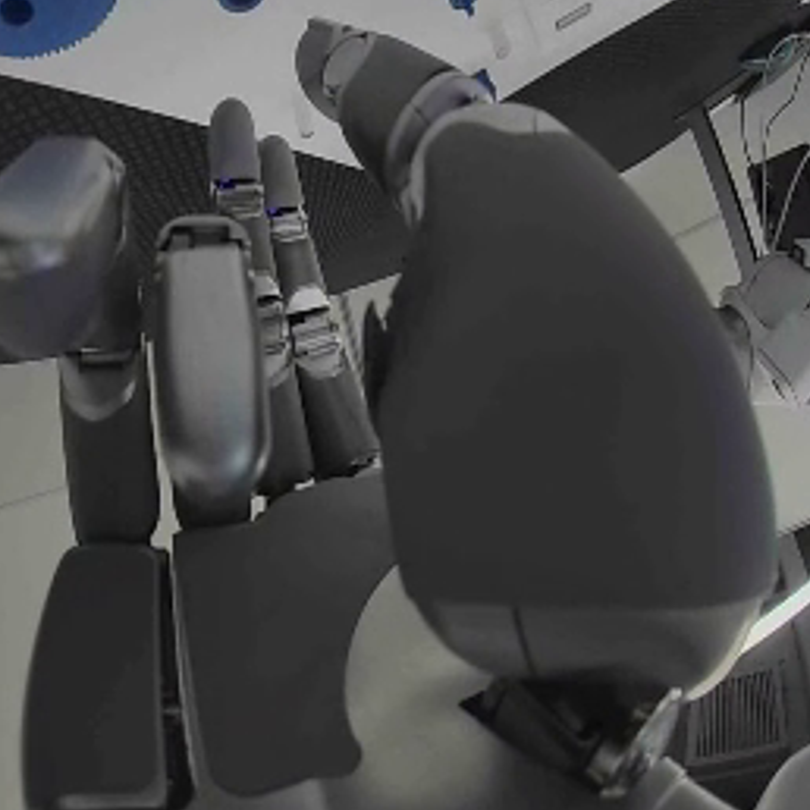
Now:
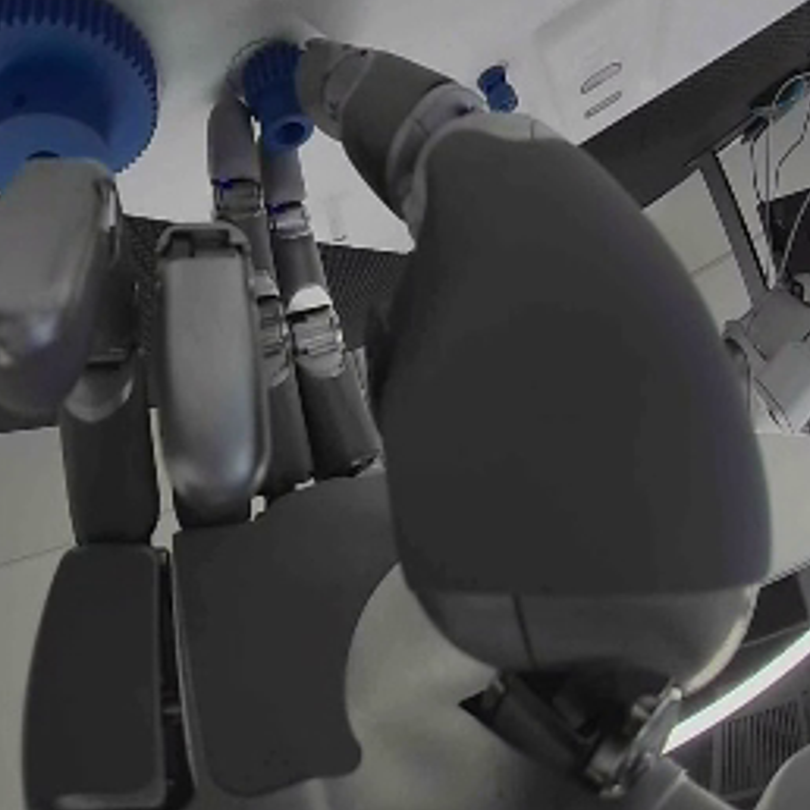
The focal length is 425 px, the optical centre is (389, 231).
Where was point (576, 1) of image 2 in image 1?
out of view
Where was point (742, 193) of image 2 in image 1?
[733, 156]
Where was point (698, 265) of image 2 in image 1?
[684, 227]
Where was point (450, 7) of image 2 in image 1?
out of view
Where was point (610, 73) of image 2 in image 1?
out of view
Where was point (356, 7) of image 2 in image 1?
out of view
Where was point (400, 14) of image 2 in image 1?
out of view
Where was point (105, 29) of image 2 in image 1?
out of view
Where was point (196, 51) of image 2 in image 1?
out of view
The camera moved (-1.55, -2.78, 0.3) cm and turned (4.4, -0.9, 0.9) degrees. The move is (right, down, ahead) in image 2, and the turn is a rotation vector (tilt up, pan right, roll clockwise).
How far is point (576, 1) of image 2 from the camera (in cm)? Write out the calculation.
In image 1: out of view, so can't triangulate
Estimated depth: about 15.5 cm
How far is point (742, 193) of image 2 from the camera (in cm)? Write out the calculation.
In image 1: (733, 156)
Lens distortion: too large to triangulate
Estimated depth: about 100.6 cm
